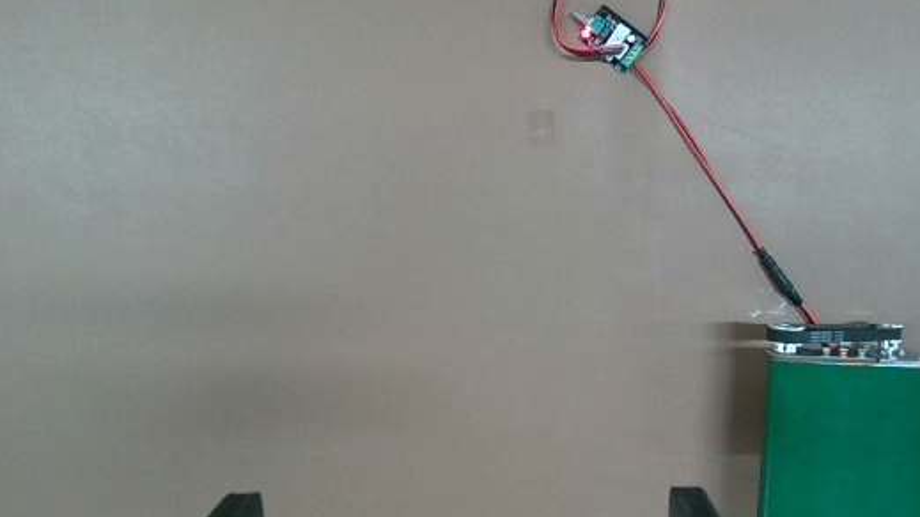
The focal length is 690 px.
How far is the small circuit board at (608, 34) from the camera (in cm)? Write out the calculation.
Physical size ≈ 6.0 cm
Edges: (582, 12), (637, 58)
Apparent size = √((637 − 582)² + (58 − 12)²) = 72 px
Depth = focal length × physical size ÷ apparent size = 690 × 6.0 ÷ 72 = 57.5 cm
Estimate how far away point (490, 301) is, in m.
0.590
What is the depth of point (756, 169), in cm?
59.0
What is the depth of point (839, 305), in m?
0.599
